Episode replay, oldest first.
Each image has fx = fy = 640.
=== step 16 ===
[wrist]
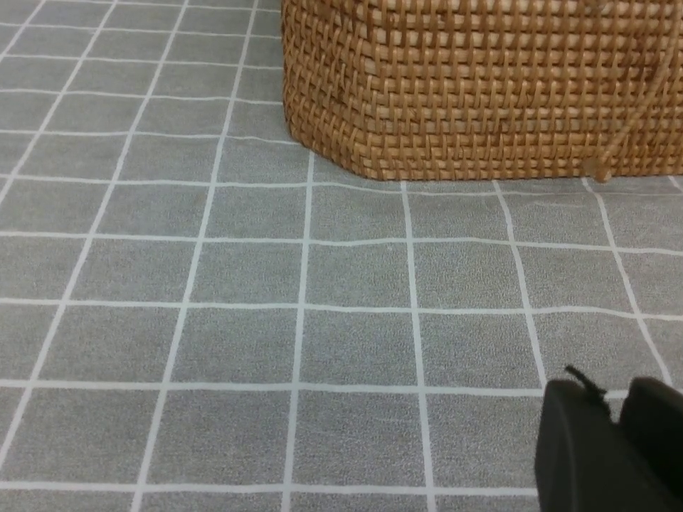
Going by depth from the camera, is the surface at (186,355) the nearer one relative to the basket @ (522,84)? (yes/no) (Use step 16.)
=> Yes
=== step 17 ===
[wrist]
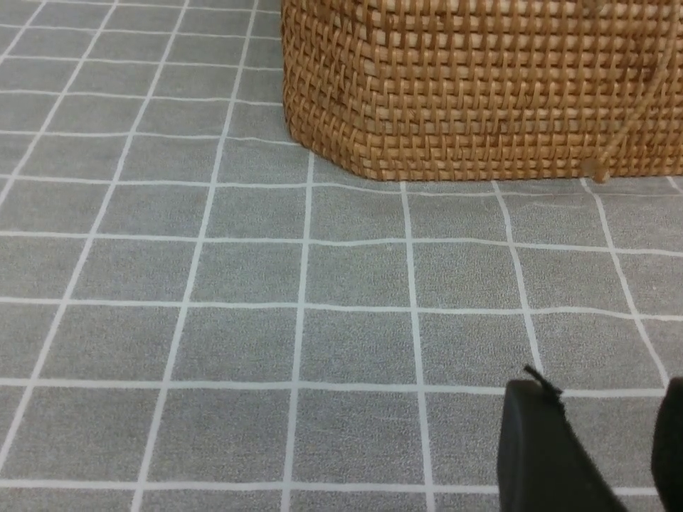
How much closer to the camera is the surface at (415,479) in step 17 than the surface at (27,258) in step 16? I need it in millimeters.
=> 61 mm
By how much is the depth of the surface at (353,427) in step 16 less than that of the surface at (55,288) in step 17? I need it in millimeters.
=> 40 mm
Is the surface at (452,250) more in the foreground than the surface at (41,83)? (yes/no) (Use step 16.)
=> Yes
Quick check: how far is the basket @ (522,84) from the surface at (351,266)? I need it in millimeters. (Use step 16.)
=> Approximately 109 mm
